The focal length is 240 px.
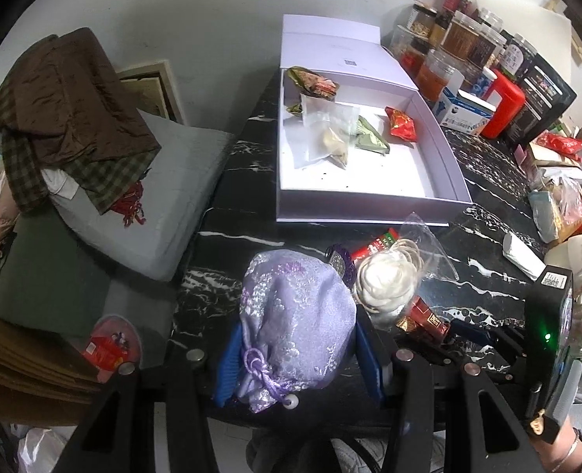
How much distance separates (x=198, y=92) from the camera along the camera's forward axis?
2.301 feet

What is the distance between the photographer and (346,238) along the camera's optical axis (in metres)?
0.252

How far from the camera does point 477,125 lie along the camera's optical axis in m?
0.334

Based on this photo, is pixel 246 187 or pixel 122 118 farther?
pixel 122 118

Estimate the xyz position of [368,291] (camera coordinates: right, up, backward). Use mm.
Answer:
(71, -50, -208)

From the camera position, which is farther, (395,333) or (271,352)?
(395,333)

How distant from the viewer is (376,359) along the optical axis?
0.073 metres

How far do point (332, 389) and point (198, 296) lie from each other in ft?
0.520

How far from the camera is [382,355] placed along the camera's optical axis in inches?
2.93

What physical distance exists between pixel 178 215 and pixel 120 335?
468 mm

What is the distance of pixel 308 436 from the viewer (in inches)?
6.77

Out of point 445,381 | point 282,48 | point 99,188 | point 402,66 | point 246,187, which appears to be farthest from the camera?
point 99,188

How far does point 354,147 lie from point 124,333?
82.3cm

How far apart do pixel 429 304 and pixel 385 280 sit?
3.01 inches

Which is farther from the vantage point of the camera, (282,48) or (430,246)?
(282,48)

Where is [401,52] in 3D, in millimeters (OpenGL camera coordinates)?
(245, 422, -383)

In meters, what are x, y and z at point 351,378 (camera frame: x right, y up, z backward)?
(0.058, -0.136, -0.196)

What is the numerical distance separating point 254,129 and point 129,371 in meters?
0.314

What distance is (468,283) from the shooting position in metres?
0.240

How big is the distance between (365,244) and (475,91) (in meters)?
0.425

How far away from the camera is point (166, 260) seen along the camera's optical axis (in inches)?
20.95

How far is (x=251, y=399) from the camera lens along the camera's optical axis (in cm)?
8.0

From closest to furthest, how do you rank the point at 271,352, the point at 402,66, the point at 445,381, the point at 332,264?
the point at 445,381, the point at 271,352, the point at 332,264, the point at 402,66
